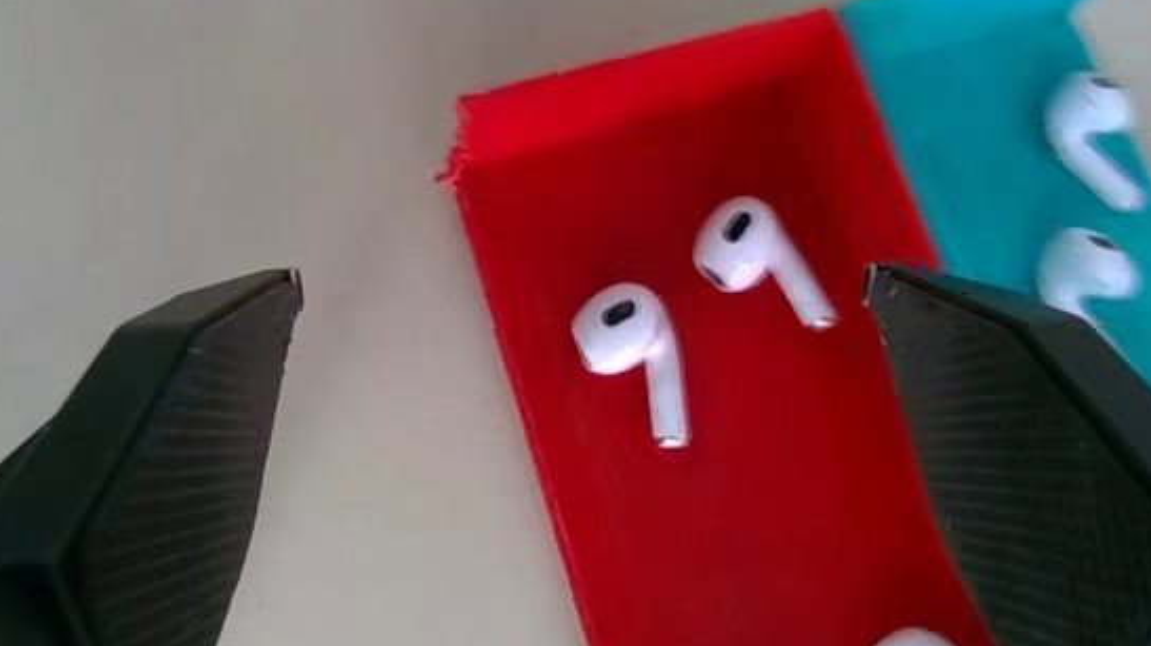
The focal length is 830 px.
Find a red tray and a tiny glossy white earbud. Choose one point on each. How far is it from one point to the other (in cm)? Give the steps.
Red tray: pixel (729, 116), depth ≈ 18.2 cm
Tiny glossy white earbud: pixel (1093, 106), depth ≈ 18.1 cm
Offset across the image ≈ 8.0 cm
Depth offset = 18.2 − 18.1 = 0.1 cm
Distance = √(offset across the image² + depth offset²) = √(8.0² + 0.1²) = 8.0 cm
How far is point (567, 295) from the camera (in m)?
0.170
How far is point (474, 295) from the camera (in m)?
0.169
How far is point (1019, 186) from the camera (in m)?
0.188
